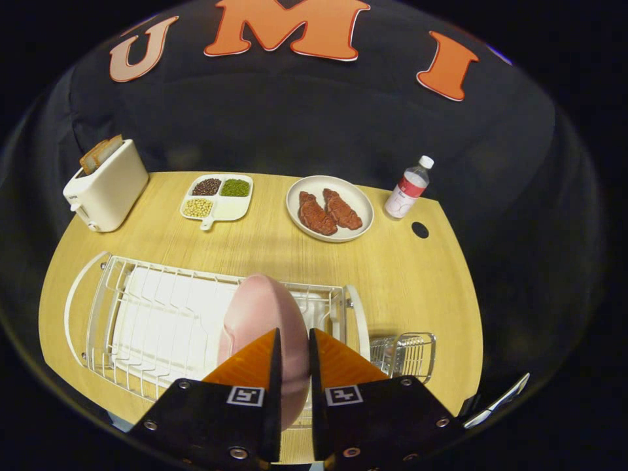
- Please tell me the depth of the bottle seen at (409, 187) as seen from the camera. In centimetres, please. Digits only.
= 40.8
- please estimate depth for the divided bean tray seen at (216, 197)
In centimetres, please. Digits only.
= 40.4
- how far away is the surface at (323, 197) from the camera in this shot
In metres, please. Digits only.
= 0.477
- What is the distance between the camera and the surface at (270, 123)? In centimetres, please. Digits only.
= 44.2
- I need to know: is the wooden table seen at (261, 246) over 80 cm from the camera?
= no
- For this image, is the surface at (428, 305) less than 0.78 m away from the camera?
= yes
